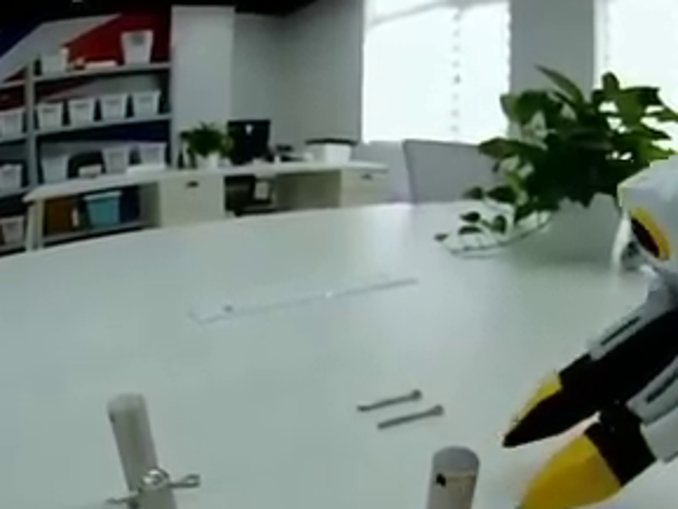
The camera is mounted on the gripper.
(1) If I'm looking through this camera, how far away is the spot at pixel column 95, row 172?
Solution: Approx. 4.54 meters
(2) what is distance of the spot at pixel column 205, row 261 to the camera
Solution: Approx. 0.76 meters
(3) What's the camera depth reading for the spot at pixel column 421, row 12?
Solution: Approx. 3.82 meters
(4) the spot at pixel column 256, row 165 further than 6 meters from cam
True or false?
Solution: False
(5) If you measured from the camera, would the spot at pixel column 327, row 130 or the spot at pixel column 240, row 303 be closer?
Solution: The spot at pixel column 240, row 303
